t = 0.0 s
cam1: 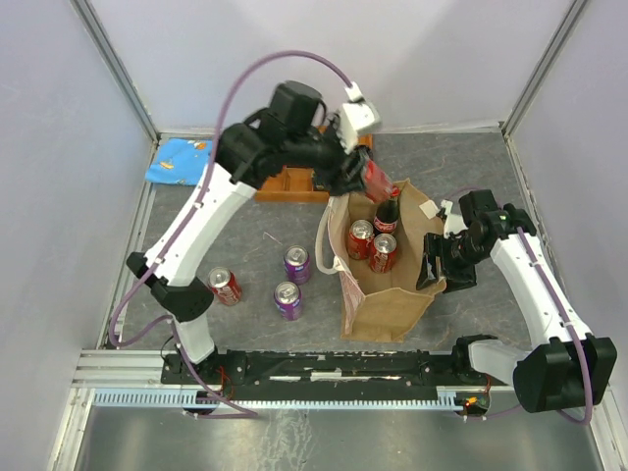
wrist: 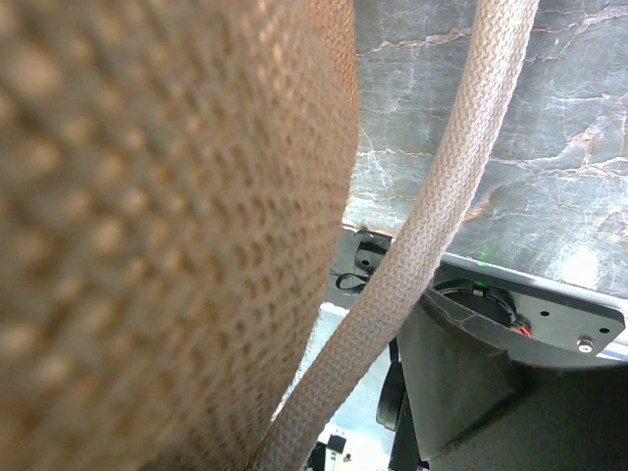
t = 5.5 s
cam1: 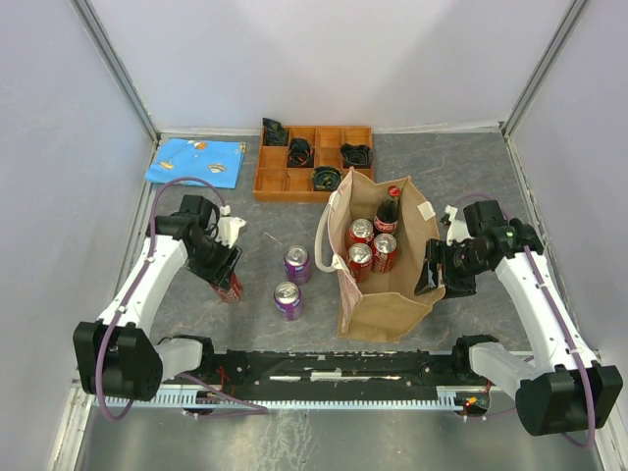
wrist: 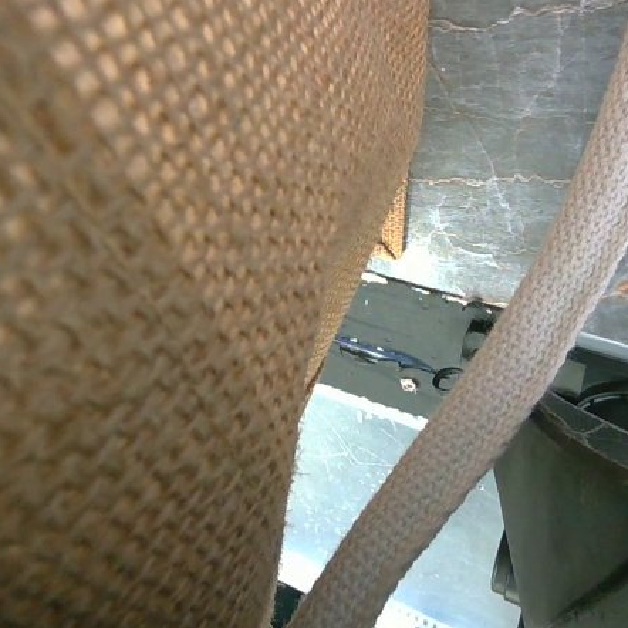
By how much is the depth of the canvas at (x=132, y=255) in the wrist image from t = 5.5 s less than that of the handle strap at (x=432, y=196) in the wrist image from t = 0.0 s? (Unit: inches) 2
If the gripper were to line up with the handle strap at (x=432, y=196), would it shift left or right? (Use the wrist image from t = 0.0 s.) right
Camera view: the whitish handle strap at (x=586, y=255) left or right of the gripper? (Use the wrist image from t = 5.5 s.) right
